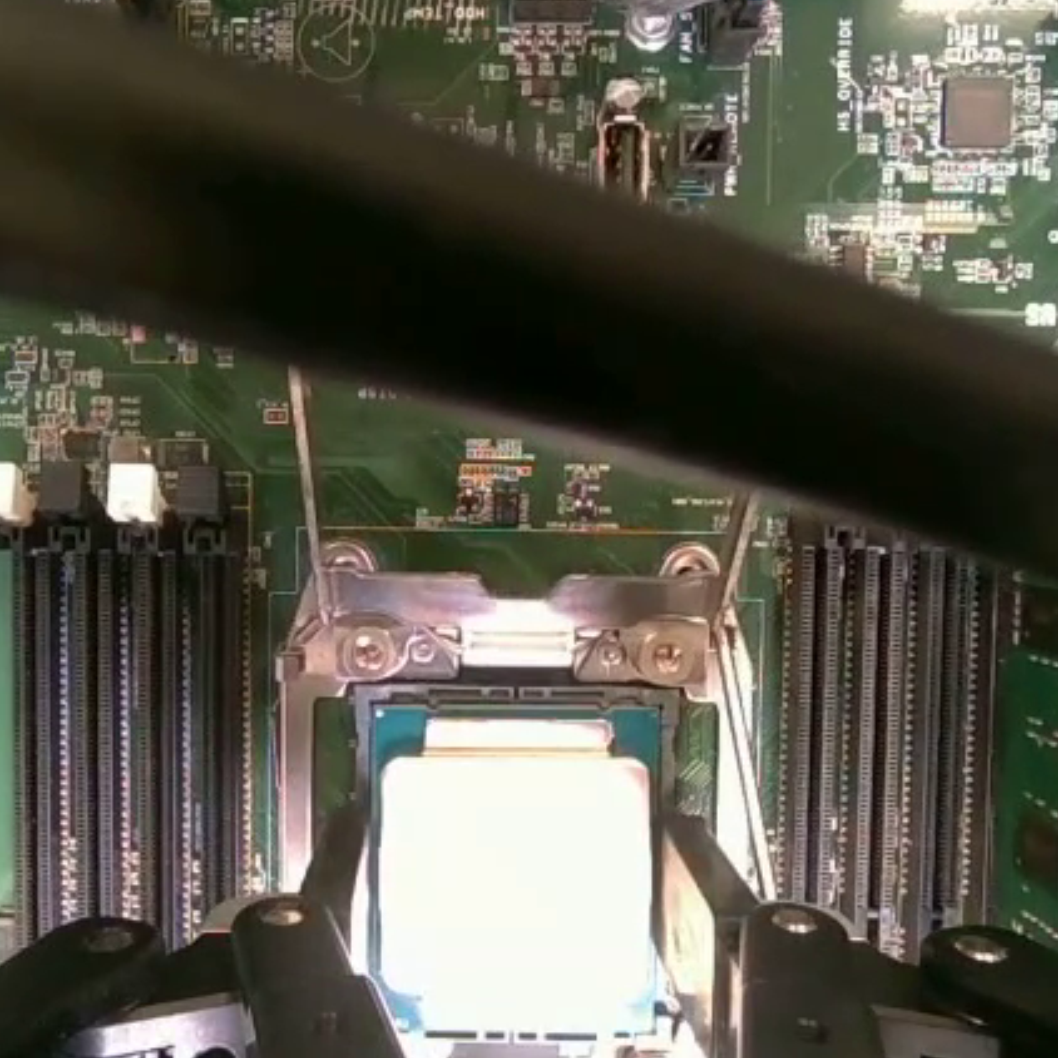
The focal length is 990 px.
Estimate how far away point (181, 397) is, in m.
0.16
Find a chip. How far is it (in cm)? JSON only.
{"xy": [979, 101], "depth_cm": 15.5}
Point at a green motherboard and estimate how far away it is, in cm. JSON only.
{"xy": [913, 126], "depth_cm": 15.6}
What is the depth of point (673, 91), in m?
0.16
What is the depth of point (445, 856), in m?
0.15
